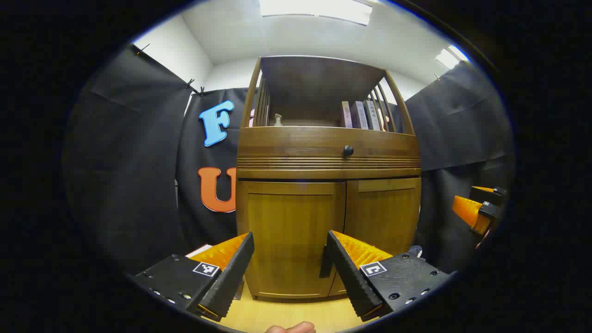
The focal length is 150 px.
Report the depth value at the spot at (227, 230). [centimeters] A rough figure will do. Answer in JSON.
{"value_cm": 73}
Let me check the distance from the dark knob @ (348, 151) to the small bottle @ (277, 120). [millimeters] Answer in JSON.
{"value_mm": 476}
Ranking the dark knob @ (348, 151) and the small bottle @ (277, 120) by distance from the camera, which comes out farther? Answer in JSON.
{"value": "small bottle"}
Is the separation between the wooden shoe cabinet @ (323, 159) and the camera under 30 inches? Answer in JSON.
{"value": true}
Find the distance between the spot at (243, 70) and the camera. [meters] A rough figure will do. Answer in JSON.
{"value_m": 1.20}
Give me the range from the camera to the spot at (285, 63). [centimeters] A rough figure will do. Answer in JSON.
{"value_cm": 47}
